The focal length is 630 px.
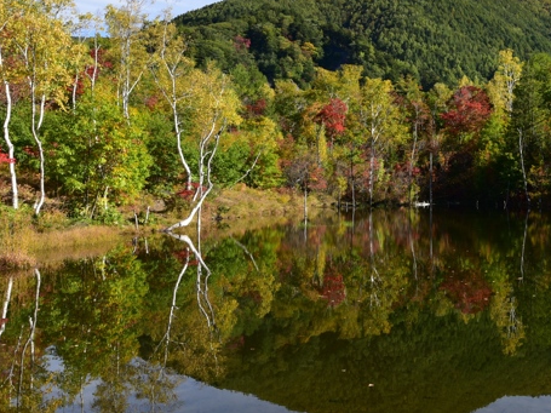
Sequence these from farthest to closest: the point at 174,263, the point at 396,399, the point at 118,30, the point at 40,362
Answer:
the point at 118,30
the point at 174,263
the point at 40,362
the point at 396,399

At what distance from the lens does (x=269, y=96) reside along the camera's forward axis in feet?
249

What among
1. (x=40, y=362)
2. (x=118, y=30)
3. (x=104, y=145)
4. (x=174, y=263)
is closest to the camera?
(x=40, y=362)

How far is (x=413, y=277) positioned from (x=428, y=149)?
46996mm

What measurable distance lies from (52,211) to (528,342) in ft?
82.4

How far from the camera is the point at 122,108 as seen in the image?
41.5 meters

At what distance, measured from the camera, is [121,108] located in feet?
135

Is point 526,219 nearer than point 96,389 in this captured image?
No

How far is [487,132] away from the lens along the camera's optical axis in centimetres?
6205

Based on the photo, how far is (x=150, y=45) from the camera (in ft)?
142

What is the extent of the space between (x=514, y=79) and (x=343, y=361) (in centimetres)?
6453

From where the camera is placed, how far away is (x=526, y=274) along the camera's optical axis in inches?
834

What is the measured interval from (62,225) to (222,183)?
18.6 m

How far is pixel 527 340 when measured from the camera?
13166 millimetres

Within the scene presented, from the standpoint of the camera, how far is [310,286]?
69.2 ft

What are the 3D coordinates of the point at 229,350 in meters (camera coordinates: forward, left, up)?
(14.06, 0.84, -2.95)

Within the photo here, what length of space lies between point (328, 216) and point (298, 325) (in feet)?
123

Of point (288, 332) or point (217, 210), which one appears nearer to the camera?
point (288, 332)

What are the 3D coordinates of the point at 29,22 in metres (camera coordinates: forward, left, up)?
(29.13, 10.34, 8.05)

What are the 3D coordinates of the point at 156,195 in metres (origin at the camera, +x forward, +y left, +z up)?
(44.31, 7.50, 0.88)

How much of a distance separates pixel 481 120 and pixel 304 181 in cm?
2161

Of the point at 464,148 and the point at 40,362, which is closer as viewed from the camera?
the point at 40,362

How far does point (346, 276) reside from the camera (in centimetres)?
2286
